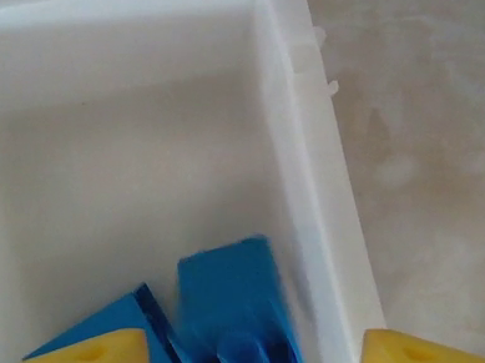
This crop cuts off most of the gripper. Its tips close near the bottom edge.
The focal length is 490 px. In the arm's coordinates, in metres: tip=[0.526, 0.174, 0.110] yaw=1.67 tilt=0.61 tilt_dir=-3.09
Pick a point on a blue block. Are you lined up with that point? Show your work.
Blue block: at (236, 337)
Going straight down, the gripper lands at: (248, 318)
Gap right in the image ≈ -0.003 m
Gap up in the image ≈ -0.005 m
Image right, in the arm's axes = (cos(yaw), sin(yaw)) = (cos(1.67), sin(1.67)) = (-0.099, 0.995)
Image up, in the arm's axes = (-sin(yaw), cos(yaw)) = (-0.995, -0.099)
Move = gap right × image right + gap up × image up = -0.003 × (-0.099, 0.995) + (-0.005) × (-0.995, -0.099) = (0.005, -0.002) m
Target = tip + move = (0.526, 0.174) + (0.005, -0.002) = (0.531, 0.172) m
Distance to move = √(0.005² + (-0.002)²) = 0.005 m
Lined up (within 0.02 m)? 0.005 < 0.02, so yes
